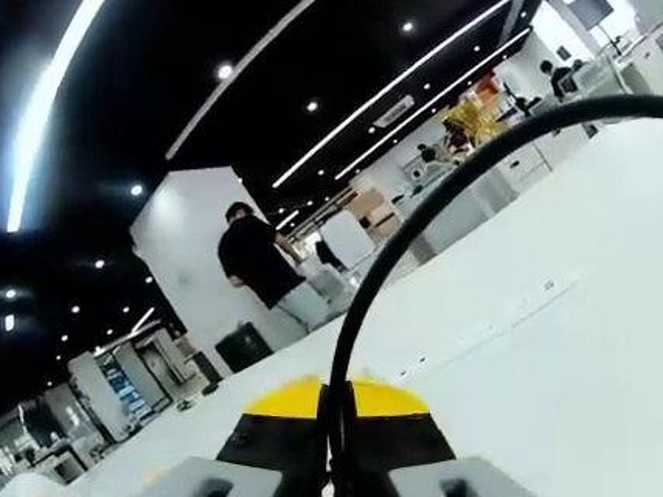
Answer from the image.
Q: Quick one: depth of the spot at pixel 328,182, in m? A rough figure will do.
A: 5.27 m
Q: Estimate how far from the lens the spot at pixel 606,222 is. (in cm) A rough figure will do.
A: 34 cm
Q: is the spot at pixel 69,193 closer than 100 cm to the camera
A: nope
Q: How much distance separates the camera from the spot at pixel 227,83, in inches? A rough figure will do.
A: 94 in
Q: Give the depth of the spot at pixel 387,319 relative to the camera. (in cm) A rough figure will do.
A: 74 cm
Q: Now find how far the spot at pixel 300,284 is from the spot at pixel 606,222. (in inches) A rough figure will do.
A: 86 in
